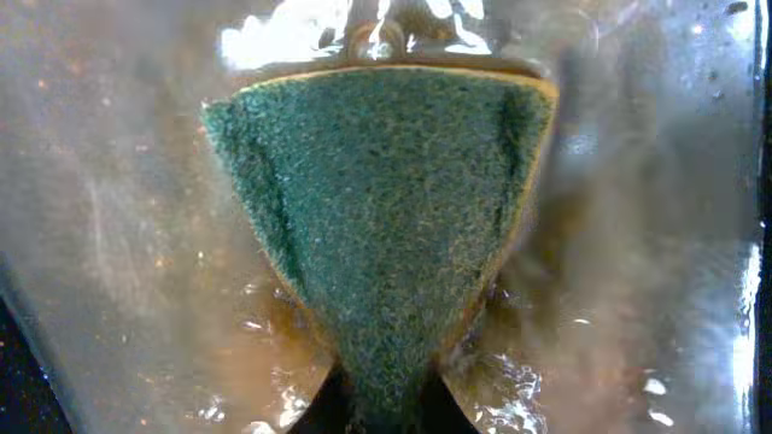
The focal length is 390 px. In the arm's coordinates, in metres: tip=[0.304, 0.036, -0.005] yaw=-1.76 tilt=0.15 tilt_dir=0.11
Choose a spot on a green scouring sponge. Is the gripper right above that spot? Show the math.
Green scouring sponge: at (380, 206)
Where the gripper would land: (383, 337)
Error right in the image ≈ 0.000 m
Error up in the image ≈ 0.039 m
Image right, in the arm's axes = (cos(yaw), sin(yaw)) = (cos(-1.76), sin(-1.76)) = (-0.188, -0.982)
Image up, in the arm's axes = (-sin(yaw), cos(yaw)) = (0.982, -0.188)
Move = error right × image right + error up × image up = 0.000 × (-0.188, -0.982) + 0.039 × (0.982, -0.188) = (0.038, -0.007) m
Target = tip + move = (0.304, 0.036) + (0.038, -0.007) = (0.342, 0.029) m
Distance to move = √(0.038² + (-0.007)²) = 0.039 m
Lined up (within 0.02 m)? 0.039 ≥ 0.02, so no
